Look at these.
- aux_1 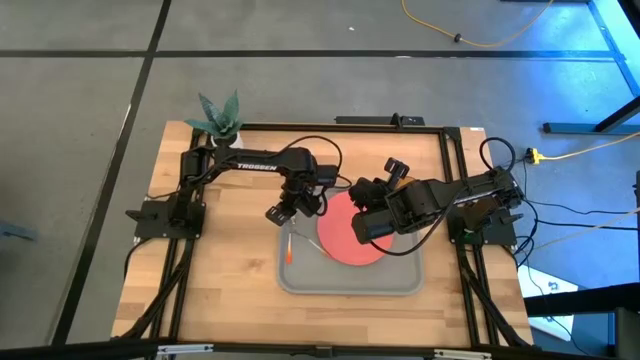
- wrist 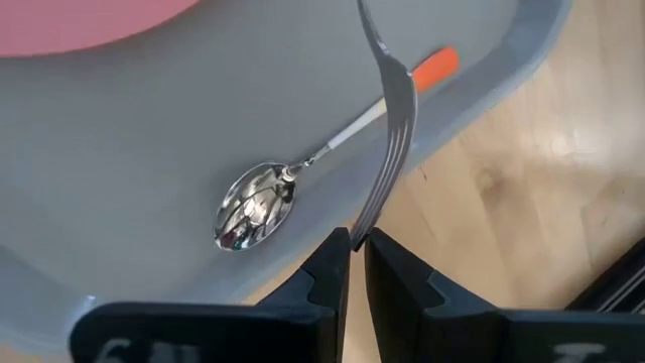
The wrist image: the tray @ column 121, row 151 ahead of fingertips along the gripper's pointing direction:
0.049m
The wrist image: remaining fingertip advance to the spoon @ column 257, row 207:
0.062m
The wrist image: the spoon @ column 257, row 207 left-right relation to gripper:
Left
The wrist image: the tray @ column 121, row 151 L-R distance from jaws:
0.105m left
